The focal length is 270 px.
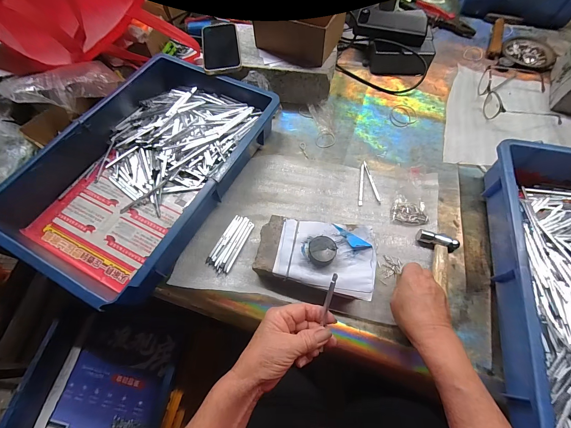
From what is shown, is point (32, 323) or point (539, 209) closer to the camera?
point (539, 209)

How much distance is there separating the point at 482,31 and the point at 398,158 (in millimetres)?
448

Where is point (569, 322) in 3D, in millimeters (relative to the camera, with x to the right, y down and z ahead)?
(358, 137, 336)

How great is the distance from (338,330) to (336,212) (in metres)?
0.186

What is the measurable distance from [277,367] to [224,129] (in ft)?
1.300

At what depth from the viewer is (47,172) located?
437mm

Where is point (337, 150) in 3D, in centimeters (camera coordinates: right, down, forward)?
(10.0, -12.3, 51.9)

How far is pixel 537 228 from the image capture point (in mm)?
407

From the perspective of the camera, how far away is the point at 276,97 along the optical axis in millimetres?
477

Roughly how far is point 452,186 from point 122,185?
587 mm

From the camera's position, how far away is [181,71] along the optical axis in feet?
1.734

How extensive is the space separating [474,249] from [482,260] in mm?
19

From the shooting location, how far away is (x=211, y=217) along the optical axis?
0.449m

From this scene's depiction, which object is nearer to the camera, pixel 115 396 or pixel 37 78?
pixel 37 78

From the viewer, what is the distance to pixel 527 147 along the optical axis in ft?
1.361

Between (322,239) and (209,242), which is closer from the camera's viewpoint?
(322,239)

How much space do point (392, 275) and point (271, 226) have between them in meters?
0.201

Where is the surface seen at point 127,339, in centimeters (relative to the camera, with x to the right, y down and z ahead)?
(-36.2, 28.7, 61.1)

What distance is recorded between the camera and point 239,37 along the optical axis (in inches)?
21.61

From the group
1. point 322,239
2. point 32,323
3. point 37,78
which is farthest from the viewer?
point 32,323

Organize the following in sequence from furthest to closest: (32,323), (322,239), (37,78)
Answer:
1. (32,323)
2. (37,78)
3. (322,239)

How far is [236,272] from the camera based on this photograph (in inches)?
16.30

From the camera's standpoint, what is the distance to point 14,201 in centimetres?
40.7
